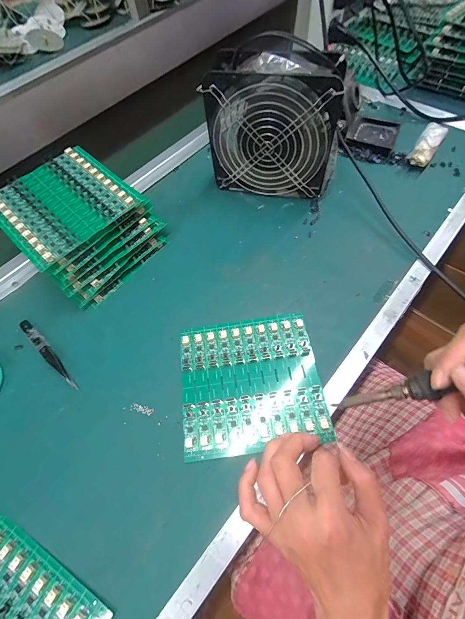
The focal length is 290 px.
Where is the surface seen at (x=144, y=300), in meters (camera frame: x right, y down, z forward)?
(-0.108, -0.011, 0.361)

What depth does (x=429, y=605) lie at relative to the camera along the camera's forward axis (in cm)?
23.6

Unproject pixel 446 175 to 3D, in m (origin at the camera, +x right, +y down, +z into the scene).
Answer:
(0.305, -0.191, 0.419)

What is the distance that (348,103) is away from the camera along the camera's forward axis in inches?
16.70

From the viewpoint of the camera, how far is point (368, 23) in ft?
1.836

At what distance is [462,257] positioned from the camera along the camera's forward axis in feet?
2.711

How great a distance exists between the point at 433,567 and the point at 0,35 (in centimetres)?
118.6

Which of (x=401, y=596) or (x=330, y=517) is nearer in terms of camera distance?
(x=330, y=517)

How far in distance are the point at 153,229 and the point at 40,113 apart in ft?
1.063

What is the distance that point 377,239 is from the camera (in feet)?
1.220

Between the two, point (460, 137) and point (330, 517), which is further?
point (460, 137)

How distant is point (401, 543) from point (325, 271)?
0.301m

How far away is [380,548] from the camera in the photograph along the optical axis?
0.686ft

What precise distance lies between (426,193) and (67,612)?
22.73 inches

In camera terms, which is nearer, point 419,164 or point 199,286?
point 199,286

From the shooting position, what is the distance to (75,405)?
305mm

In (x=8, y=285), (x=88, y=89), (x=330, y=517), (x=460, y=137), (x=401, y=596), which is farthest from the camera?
(x=88, y=89)

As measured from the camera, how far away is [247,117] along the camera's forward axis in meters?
0.335

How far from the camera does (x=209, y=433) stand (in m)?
0.279

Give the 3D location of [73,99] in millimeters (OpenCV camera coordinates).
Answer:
(-271, -361, 503)

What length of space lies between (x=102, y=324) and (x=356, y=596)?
333 millimetres

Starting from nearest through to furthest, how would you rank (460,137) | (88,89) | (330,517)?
(330,517) → (460,137) → (88,89)

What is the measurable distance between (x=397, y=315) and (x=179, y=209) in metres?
0.316
